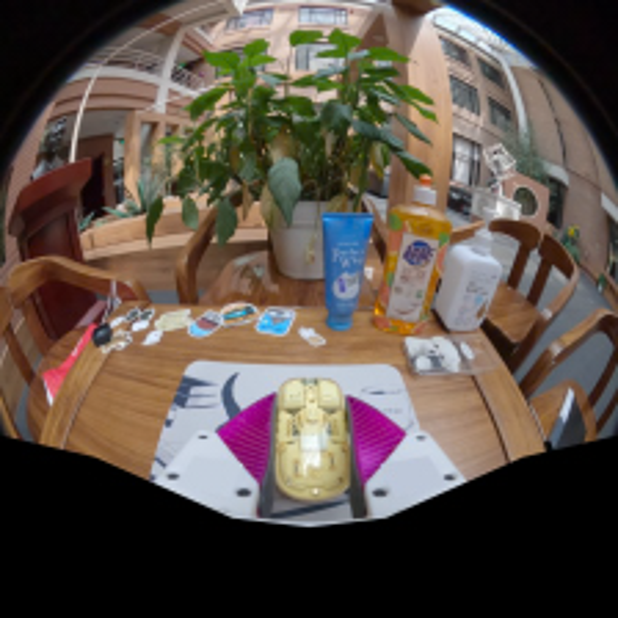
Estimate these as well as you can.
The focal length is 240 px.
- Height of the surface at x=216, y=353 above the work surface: 0 centimeters
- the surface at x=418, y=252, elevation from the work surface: 13 centimeters
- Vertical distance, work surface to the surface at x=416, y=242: 14 centimeters
